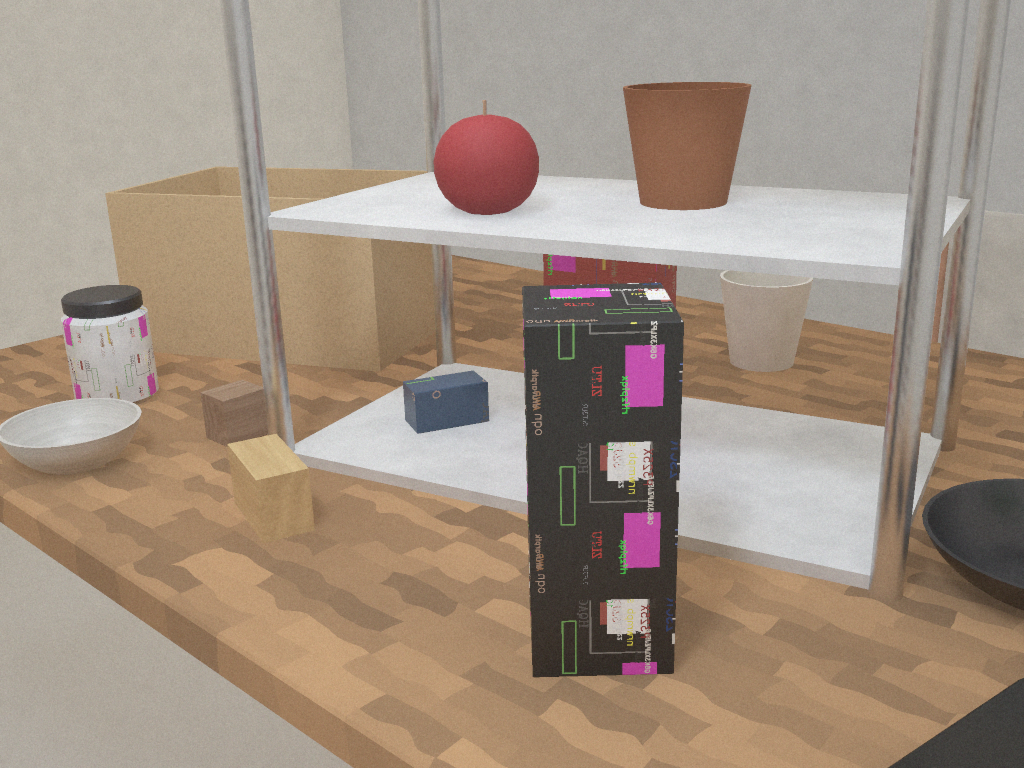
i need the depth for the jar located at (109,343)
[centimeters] approx. 93.2 centimetres
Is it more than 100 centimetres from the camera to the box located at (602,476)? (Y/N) N
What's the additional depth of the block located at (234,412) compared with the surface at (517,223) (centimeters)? approx. 14.7 centimetres
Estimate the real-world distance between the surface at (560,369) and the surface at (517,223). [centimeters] approx. 24.1 centimetres
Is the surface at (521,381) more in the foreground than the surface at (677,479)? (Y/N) N
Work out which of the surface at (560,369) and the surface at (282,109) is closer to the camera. the surface at (560,369)
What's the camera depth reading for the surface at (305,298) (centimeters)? approx. 104.1 centimetres
